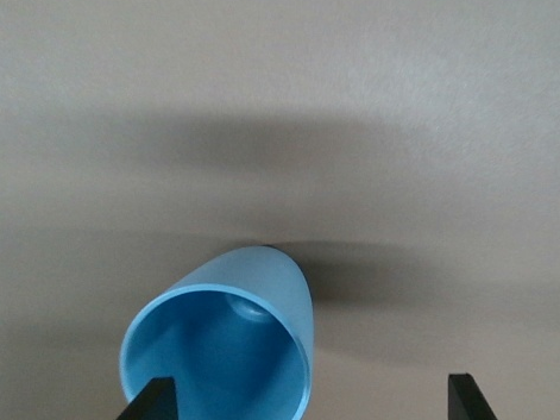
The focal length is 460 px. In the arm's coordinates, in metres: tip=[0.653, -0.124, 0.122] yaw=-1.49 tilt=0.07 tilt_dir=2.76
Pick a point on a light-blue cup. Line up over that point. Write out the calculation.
Light-blue cup: pixel (228, 332)
Where the gripper would land: (331, 269)
Gap right in the picture ≈ -0.061 m
Gap up in the picture ≈ -0.031 m
Picture right, in the arm's axes = (cos(yaw), sin(yaw)) = (cos(-1.49), sin(-1.49)) = (0.081, -0.997)
Picture up, in the arm's axes = (-sin(yaw), cos(yaw)) = (0.997, 0.081)
Move = gap right × picture right + gap up × picture up = -0.061 × (0.081, -0.997) + (-0.031) × (0.997, 0.081) = (-0.036, 0.058) m
Target = tip + move = (0.653, -0.124) + (-0.036, 0.058) = (0.617, -0.066) m
Distance to move = √((-0.036)² + 0.058²) = 0.068 m
Already lined up (within 0.02 m)? 0.068 ≥ 0.02, so no
